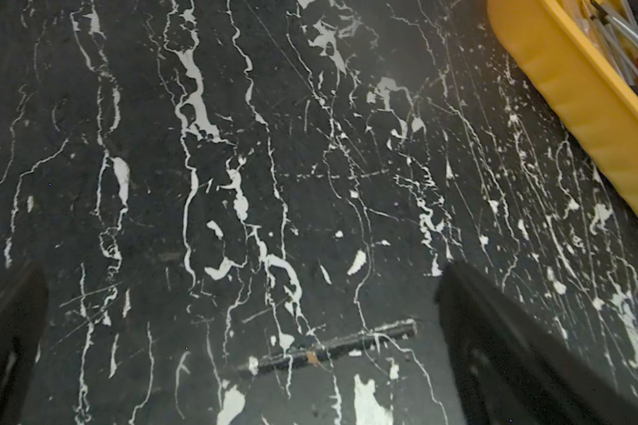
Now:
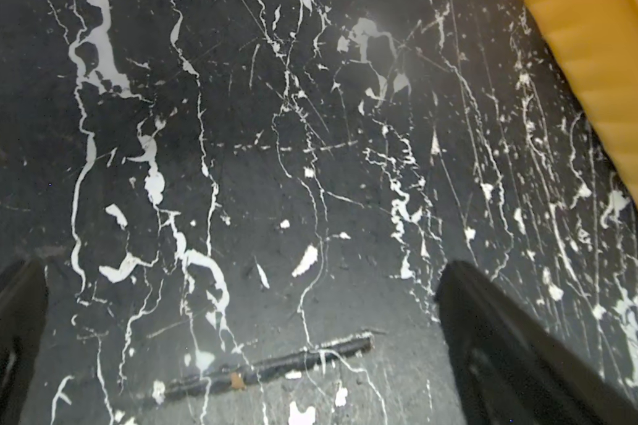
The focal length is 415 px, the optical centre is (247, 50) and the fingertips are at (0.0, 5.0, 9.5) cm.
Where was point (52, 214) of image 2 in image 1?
[169, 229]
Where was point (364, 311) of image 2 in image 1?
[406, 302]
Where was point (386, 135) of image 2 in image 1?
[410, 164]
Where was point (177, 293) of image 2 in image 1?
[262, 288]
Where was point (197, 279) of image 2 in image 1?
[276, 277]
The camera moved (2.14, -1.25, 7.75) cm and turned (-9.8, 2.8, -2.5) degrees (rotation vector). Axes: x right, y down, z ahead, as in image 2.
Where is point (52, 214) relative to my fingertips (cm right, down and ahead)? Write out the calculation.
In image 1: (169, 229)
Lens distortion: small
Corrected for the turn = (169, 229) rotated by (9.8, -2.8, 2.5) degrees = (147, 148)
Shift in x = 147 − 52 = 95 px
Pixels from centre = 147 − 247 = -100 px
Depth = (focal length × move right − pixels from centre × move ahead) ÷ shift = (415 × 2.14 − (-100) × 7.75) ÷ 95 = (888.1 − (-775)) ÷ 95 = 1663.1 ÷ 95 = 17.5 cm
Right of the camera ≈ -8.2 cm
Down from the camera ≈ 6.5 cm
Offset = (right, down, depth) − fingertips = (-8.2, 6.5, 17.5) − (0.0, 5.0, 9.5) = (-8.2, 1.5, 8.0) cm
Between the fingers? no
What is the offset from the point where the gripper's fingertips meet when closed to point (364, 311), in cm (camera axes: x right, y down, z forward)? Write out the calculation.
In image 1: (406, 302)
Lens distortion: small
Corrected for the turn = (406, 302) rotated by (9.8, -2.8, 2.5) degrees = (363, 216)
Shift in y = 216 − 311 = -95 px
Pixels from centre = 216 − 50 = 166 px
Depth = (focal length × move down − pixels from centre × move ahead) ÷ shift = (415 × (-1.25) − 166 × 7.75) ÷ (-95) = (-518.75 − 1286.5) ÷ (-95) = -1805.25 ÷ (-95) = 19.0 cm
Right of the camera ≈ 5.4 cm
Down from the camera ≈ 11.2 cm
Offset = (right, down, depth) − fingertips = (5.4, 11.2, 19.0) − (0.0, 5.0, 9.5) = (5.4, 6.2, 9.5) cm
Between the fingers? no
